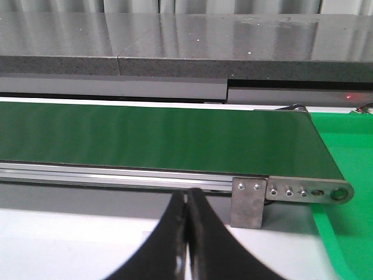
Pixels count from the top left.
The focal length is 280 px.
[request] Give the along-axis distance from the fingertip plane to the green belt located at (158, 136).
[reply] 23.4 cm
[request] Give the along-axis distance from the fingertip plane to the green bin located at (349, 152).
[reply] 29.6 cm
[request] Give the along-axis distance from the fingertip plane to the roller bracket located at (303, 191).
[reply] 14.2 cm
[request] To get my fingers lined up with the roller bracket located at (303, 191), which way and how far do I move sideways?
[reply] Right: 11.3 cm
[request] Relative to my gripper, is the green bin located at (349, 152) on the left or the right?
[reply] Right
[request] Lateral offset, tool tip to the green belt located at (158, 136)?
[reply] Left: 3.5 cm
